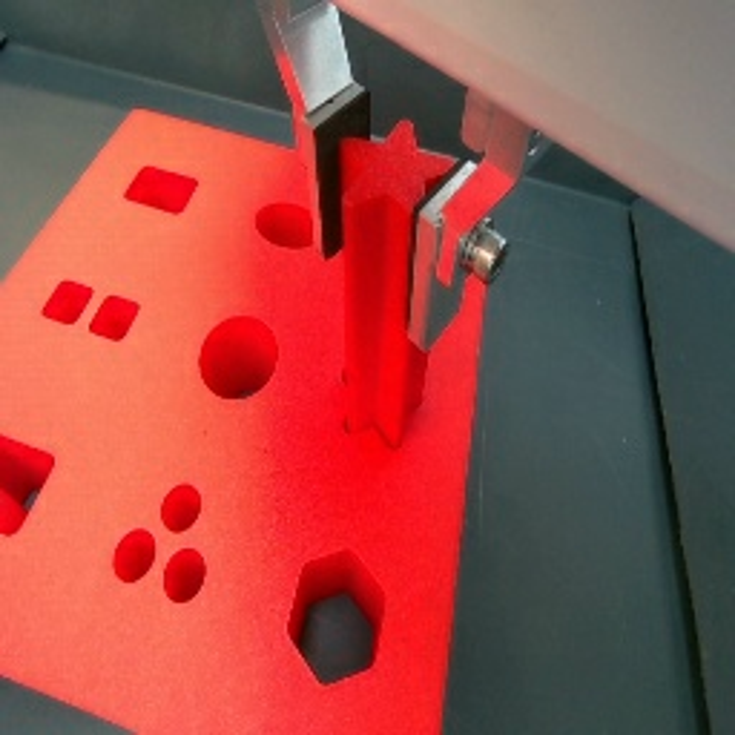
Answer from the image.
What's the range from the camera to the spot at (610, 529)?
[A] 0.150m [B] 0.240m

B

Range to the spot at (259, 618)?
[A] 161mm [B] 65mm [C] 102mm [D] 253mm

A

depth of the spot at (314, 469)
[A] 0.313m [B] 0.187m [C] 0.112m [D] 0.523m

B

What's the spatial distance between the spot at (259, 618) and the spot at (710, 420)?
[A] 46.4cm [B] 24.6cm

B

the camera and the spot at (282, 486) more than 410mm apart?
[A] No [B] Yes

A

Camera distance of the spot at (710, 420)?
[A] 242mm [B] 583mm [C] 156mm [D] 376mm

A

